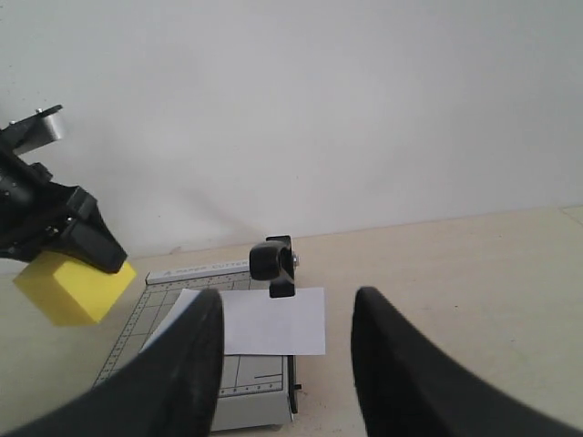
**Question:** Depth to the spot at pixel (82,293), please. Tell me briefly.
**Answer:** It's about 0.322 metres away.

**Question:** Depth of the spot at pixel (255,401) from the viewer? Tell me briefly.
**Answer:** Close to 0.369 metres.

**Question:** is the spot at pixel (576,364) nearer to camera compared to the spot at pixel (533,55)
(Y/N)
**Answer:** Y

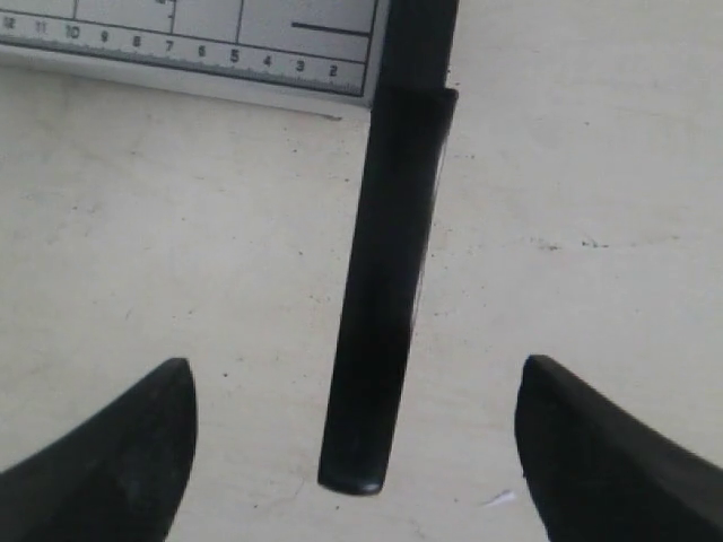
**Question:** Depth to the spot at pixel (132,94), please. Tell me briefly.
**Answer:** It's about 0.210 metres away.

**Question:** Depth of the spot at pixel (639,514) from the viewer? Tell me briefly.
**Answer:** Close to 0.074 metres.

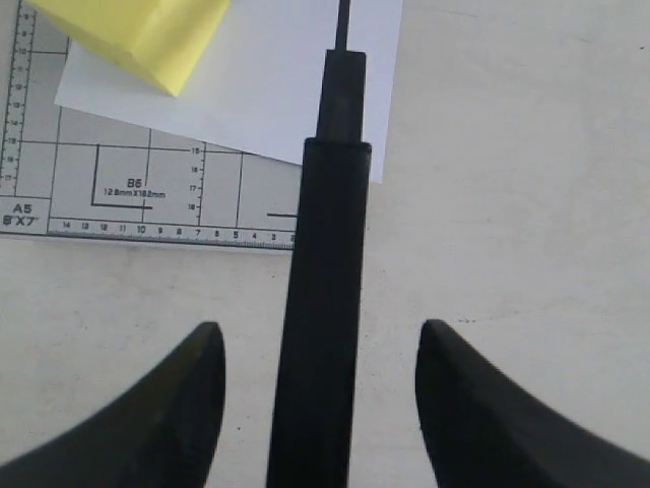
**Question:** Depth to the spot at pixel (177,89), please. Tell me briefly.
**Answer:** It's about 0.272 metres away.

**Question:** Depth of the spot at pixel (623,101) from the viewer? Tell me briefly.
**Answer:** Close to 0.296 metres.

